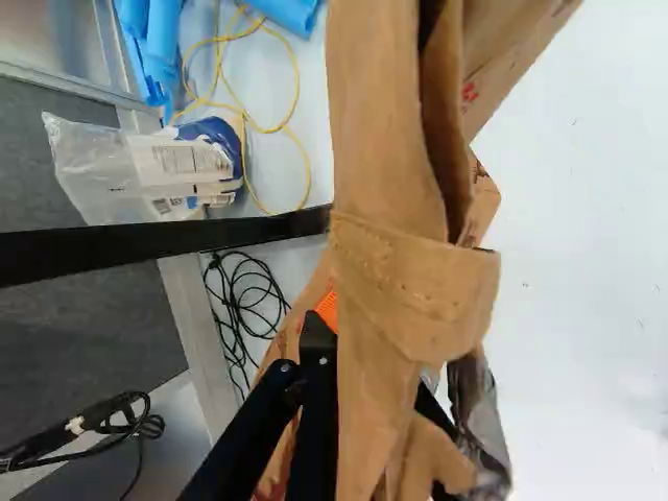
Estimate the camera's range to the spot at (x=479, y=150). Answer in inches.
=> 19.1
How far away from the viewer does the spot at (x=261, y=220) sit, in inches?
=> 21.1
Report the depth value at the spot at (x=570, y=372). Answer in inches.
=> 19.3
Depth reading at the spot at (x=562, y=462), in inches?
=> 20.4
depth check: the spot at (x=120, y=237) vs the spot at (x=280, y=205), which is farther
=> spot at (x=280, y=205)
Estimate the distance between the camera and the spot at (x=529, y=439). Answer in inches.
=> 21.2
